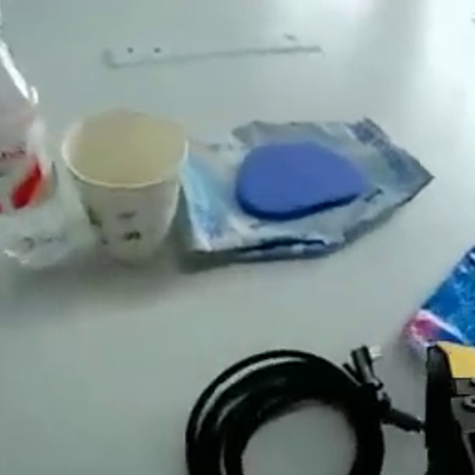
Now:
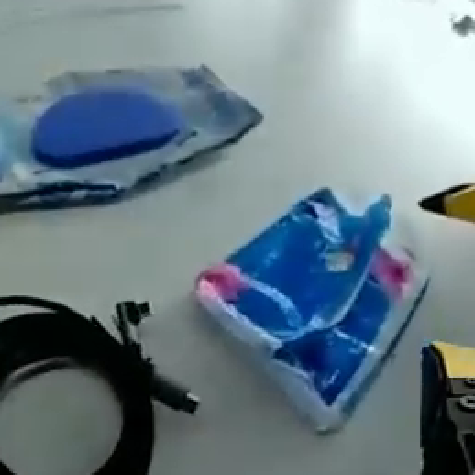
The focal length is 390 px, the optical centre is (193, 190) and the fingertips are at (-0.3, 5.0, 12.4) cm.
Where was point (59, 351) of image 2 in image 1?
[306, 393]
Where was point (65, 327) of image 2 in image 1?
[314, 372]
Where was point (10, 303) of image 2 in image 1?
[271, 356]
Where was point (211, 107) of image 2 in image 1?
[388, 164]
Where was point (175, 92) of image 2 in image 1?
[353, 147]
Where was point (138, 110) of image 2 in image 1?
[330, 166]
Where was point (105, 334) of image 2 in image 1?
[347, 377]
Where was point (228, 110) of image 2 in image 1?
[403, 169]
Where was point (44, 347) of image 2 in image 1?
[294, 391]
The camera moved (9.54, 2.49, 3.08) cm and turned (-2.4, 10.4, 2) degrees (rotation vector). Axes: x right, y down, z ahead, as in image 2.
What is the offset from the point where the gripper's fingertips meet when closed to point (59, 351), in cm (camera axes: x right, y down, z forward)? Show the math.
In image 1: (306, 393)
Lens distortion: too large to triangulate
Depth ~ 17.0 cm
Right of the camera ~ -6.5 cm
Down from the camera ~ 7.8 cm
From the fingertips = (right, down, depth) - fingertips = (-6.5, 7.8, 17.0) - (-0.3, 5.0, 12.4) = (-6.2, 2.8, 4.6) cm
If I closed now, would that point be between the fingertips? no
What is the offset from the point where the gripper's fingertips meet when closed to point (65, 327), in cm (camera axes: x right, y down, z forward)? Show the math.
In image 1: (314, 372)
Lens distortion: too large to triangulate
Depth ~ 17.6 cm
Right of the camera ~ -6.3 cm
Down from the camera ~ 6.8 cm
From the fingertips = (right, down, depth) - fingertips = (-6.3, 6.8, 17.6) - (-0.3, 5.0, 12.4) = (-6.0, 1.8, 5.2) cm
If I closed now, would that point be between the fingertips? no
